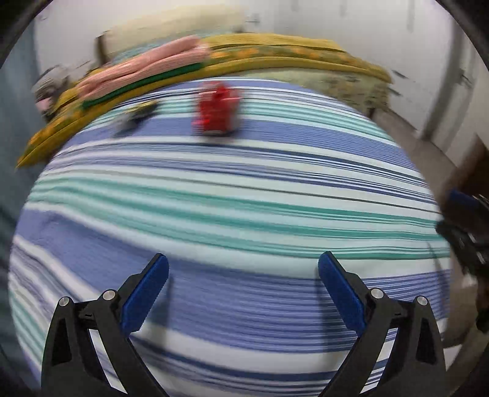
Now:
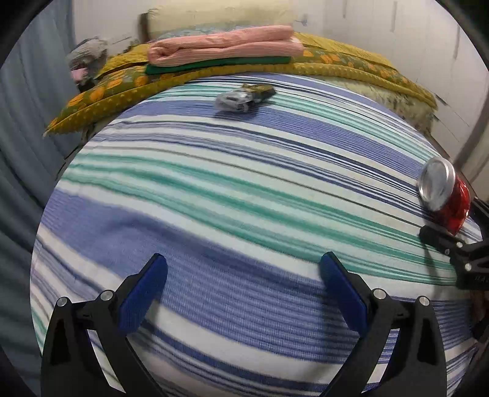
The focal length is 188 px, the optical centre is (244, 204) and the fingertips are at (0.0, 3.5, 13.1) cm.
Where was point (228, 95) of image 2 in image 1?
[117, 118]
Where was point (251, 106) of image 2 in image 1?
[139, 121]
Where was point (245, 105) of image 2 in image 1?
[132, 123]
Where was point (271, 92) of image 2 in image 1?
[155, 105]
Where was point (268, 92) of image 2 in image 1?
[152, 105]
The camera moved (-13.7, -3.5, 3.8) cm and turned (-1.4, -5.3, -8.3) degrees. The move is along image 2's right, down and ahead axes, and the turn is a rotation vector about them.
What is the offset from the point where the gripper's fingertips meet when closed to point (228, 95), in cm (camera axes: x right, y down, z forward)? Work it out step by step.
Match in image 1: (117, 118)
Lens distortion: too large to triangulate
Estimated depth ≈ 19.9 cm
Right of the camera ≈ -1.9 cm
Down from the camera ≈ -13.2 cm
From the fingertips = (right, down, depth) − fingertips = (-1.9, -13.2, 19.9) − (0.0, 3.5, 13.1) = (-1.9, -16.7, 6.8) cm
If I closed now, would that point be between the fingertips? no
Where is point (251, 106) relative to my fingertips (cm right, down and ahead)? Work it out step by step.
Match in image 1: (139, 121)
Lens distortion: too large to triangulate
Estimated depth ≈ 21.5 cm
Right of the camera ≈ 0.9 cm
Down from the camera ≈ -12.4 cm
From the fingertips = (right, down, depth) − fingertips = (0.9, -12.4, 21.5) − (0.0, 3.5, 13.1) = (0.9, -15.9, 8.4) cm
If I closed now, would that point be between the fingertips? no
